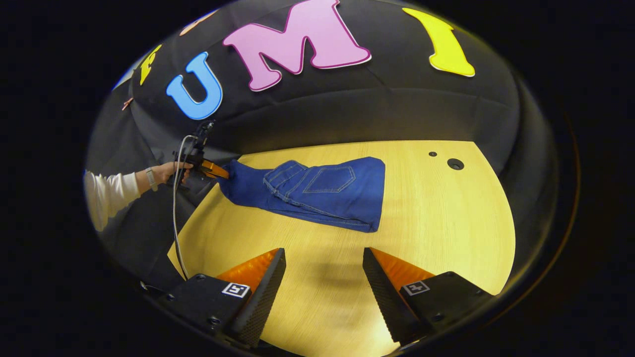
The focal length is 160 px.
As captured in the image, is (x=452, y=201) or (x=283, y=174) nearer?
(x=452, y=201)

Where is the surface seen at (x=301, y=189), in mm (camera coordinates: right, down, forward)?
(-44, 20, 414)

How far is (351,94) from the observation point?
0.388m

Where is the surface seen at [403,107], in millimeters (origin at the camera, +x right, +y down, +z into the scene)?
(255, -256, 381)

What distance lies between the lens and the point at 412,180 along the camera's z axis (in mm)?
371

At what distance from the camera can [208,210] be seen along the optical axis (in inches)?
21.61

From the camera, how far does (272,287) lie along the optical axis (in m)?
0.089

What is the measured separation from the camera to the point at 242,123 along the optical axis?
0.555 m

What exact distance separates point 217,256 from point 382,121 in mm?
712

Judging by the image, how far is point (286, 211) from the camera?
0.417 m

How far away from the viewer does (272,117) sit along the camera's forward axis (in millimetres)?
517

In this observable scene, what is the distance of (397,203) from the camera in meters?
0.340

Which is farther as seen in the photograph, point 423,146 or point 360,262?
point 423,146

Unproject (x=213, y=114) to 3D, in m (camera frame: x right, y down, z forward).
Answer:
(-0.449, -0.331, 0.510)

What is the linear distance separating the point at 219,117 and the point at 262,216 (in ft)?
1.672

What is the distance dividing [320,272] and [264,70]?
61.9cm

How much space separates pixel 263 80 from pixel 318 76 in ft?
0.576

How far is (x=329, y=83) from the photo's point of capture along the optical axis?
370 millimetres

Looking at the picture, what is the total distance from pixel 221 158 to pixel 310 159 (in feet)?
1.872

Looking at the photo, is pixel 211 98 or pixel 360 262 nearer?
pixel 360 262

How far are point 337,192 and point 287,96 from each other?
368mm
